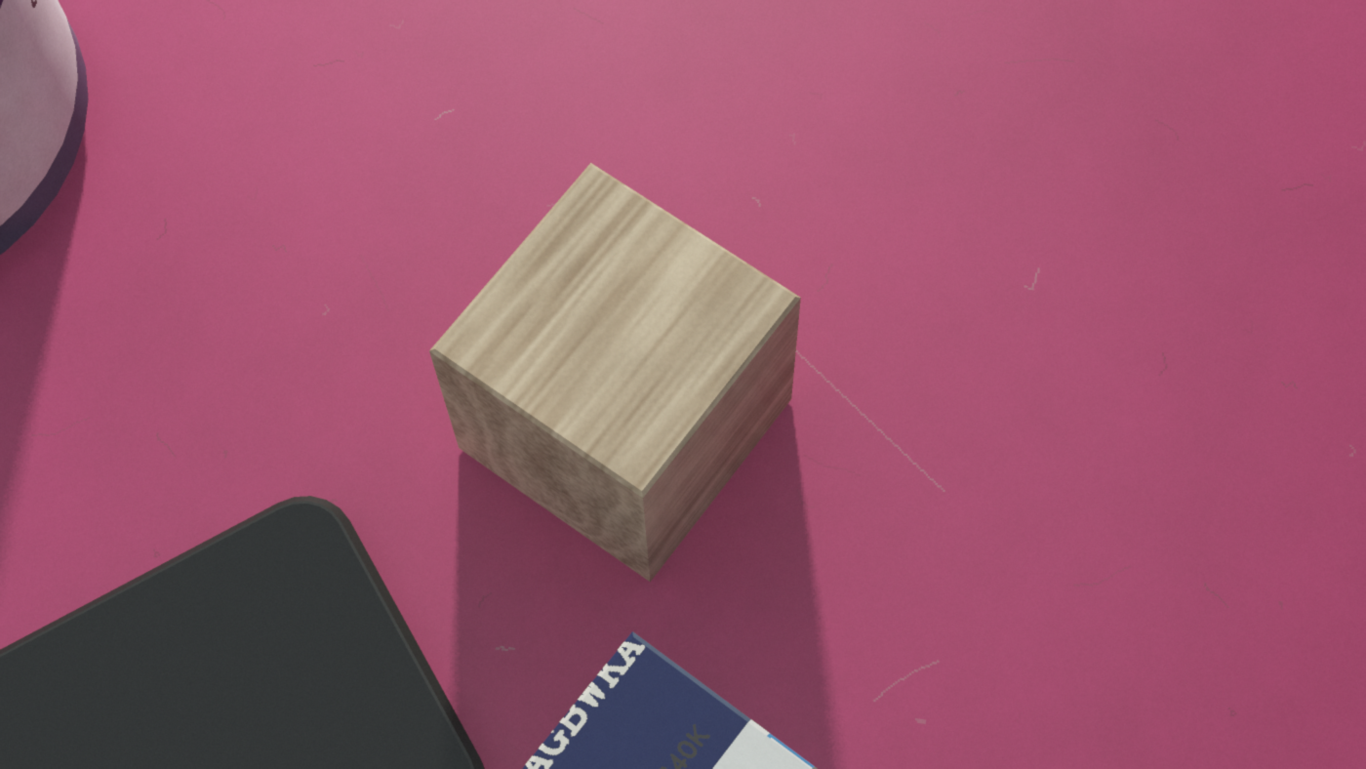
Is it the spot at column 1100, row 272 or the cube located at column 619, row 369 that's farther from the camera? -> spot at column 1100, row 272
Depth reading at the spot at column 942, row 652 in cm? Round it. Just the number. -> 35
Camera-to-spot at column 15, row 671 range in cm? Round it. Just the number. -> 35
How far into the scene is the spot at column 618, row 260, counting from the camera in cm? Round it. Just the number. -> 34
Depth of the spot at column 771, row 271 from the viewer in cm? Round it. Just the number. -> 38
How far back from the lens is the spot at column 592, row 456 in cm? Round it. Just the number. -> 32
Say the depth of the spot at column 131, row 620. Measure in cm. Round it. Just the number. -> 35
For the log: distance between the spot at column 15, row 671 and the cube located at column 619, row 369 in cm? Round it. Just the number. -> 12
